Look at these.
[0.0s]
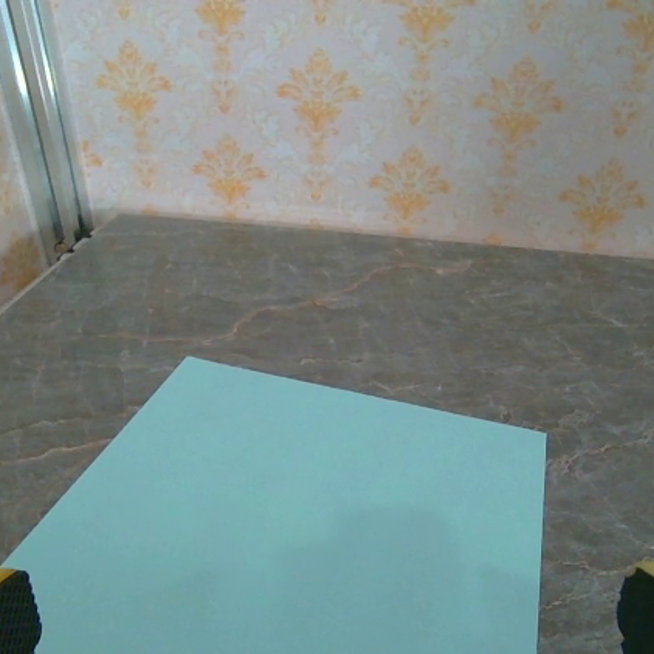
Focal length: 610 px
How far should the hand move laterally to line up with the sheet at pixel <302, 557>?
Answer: 0.006 m to the left
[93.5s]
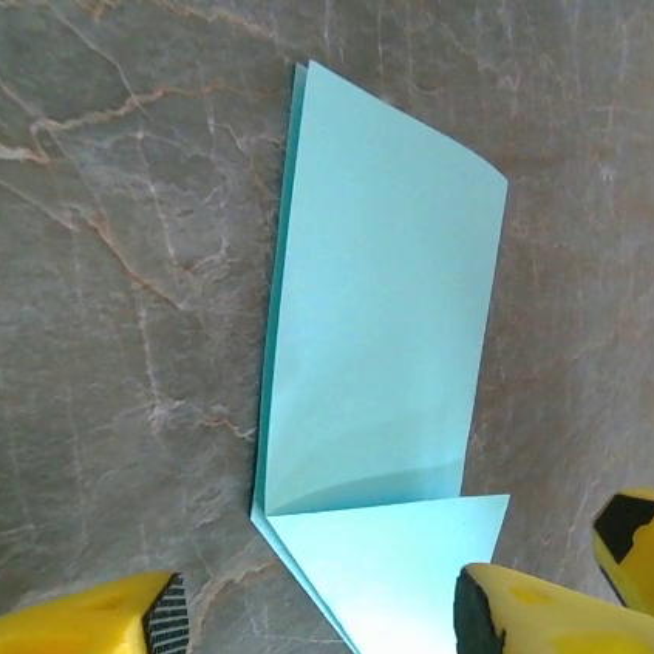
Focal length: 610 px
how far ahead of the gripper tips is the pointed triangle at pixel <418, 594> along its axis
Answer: ~0.070 m
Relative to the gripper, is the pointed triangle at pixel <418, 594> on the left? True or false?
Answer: False
